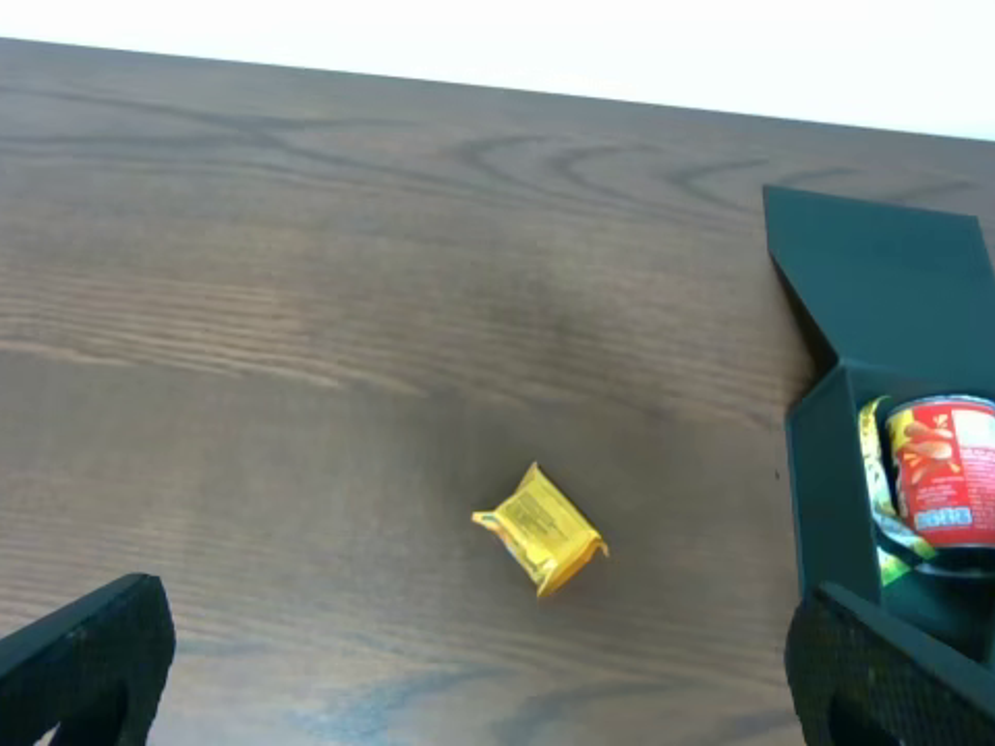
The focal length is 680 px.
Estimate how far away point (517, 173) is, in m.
0.61
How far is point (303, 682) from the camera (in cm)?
40.1
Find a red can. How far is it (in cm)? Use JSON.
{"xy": [960, 508], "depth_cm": 40.5}
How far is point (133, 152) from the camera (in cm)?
59.8
